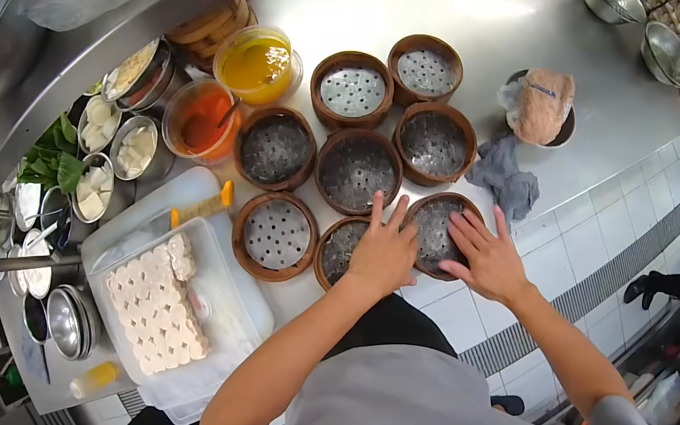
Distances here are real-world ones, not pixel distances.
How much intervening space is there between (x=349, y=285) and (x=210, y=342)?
32.7cm

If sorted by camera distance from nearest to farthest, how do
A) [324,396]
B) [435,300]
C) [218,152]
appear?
[324,396] → [218,152] → [435,300]

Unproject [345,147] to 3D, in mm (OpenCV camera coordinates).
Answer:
(9, -112, 551)

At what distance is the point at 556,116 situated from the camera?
486 millimetres

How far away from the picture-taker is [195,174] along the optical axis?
0.568 meters

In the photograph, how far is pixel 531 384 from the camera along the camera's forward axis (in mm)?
1265

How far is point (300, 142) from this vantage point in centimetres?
55.2

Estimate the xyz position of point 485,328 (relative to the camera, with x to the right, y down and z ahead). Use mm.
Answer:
(666, 534, 1318)

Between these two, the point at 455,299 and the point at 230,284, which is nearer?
the point at 230,284

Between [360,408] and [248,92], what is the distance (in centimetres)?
51.3

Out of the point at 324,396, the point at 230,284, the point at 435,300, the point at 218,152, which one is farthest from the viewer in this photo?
the point at 435,300

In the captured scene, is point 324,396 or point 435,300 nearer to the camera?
point 324,396

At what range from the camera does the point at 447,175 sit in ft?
1.796

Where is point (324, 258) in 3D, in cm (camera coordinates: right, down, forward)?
(-2.7, 7.6, 53.9)

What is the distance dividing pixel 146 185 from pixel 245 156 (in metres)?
0.252

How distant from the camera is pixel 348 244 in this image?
0.537m

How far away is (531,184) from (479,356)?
1045 millimetres

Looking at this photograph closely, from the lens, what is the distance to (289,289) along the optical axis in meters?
0.552

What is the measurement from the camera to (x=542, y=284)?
4.409ft

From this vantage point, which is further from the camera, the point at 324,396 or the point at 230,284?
the point at 230,284

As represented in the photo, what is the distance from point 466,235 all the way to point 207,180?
1.541ft

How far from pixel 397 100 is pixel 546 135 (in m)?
0.292

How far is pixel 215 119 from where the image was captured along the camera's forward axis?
561mm
